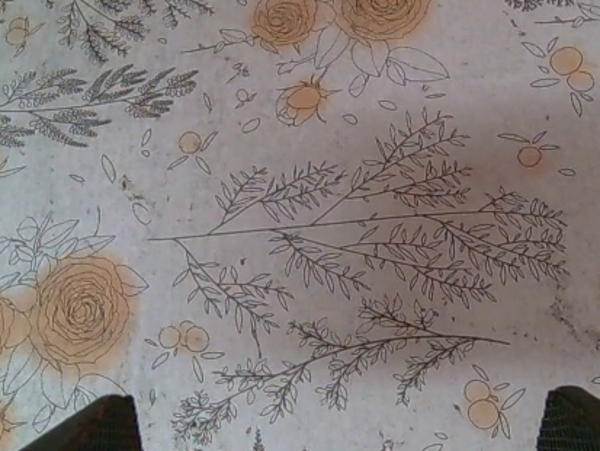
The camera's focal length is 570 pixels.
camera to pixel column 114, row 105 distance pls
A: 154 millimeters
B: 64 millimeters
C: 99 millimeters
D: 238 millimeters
D
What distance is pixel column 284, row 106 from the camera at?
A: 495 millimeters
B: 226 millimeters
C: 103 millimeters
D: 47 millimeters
B
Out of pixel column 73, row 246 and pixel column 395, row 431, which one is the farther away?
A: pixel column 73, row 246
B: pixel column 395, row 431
A
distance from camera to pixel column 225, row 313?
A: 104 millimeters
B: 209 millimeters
B
